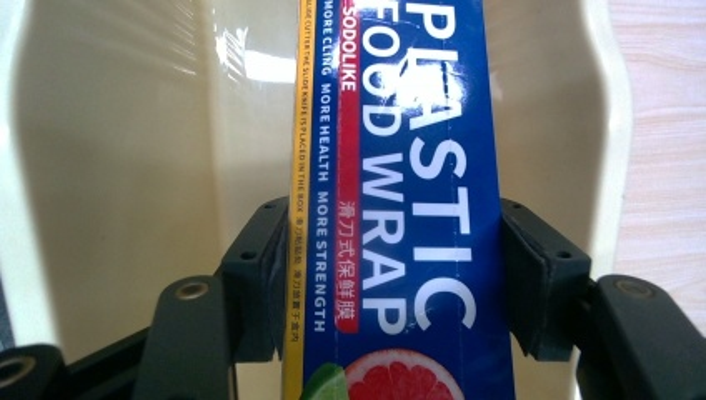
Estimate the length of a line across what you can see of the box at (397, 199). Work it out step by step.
Physical size ≈ 4.7 cm
Edge pixels: (310, 199), (498, 199)
Apparent size = 498 - 310 = 188 px
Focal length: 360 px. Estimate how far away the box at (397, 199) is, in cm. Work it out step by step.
Depth = focal length * physical size / apparent size = 360 * 4.7 / 188 = 9.0 cm
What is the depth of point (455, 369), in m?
0.08
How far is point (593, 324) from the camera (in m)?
0.07
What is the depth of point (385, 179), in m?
0.09
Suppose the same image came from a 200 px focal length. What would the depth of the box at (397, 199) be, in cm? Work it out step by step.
Depth = focal length * physical size / apparent size = 200 * 4.7 / 188 = 5.0 cm
